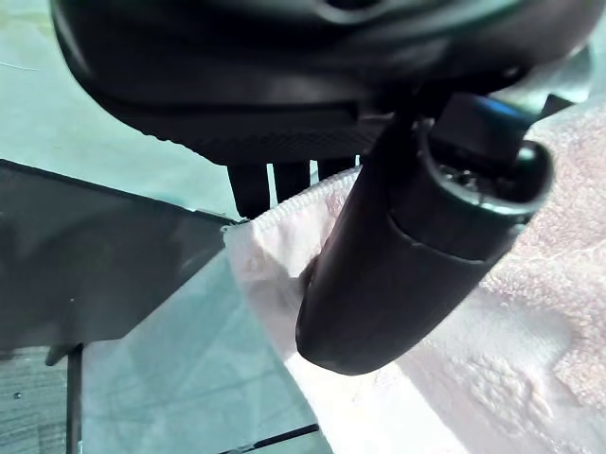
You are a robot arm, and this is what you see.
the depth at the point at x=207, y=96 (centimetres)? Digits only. 5.3
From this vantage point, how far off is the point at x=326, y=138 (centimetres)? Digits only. 6.8
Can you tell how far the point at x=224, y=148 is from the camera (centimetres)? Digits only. 7.2
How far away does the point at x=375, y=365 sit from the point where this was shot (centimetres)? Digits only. 8.0
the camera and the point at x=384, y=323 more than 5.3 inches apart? No
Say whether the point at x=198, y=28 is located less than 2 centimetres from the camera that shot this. No
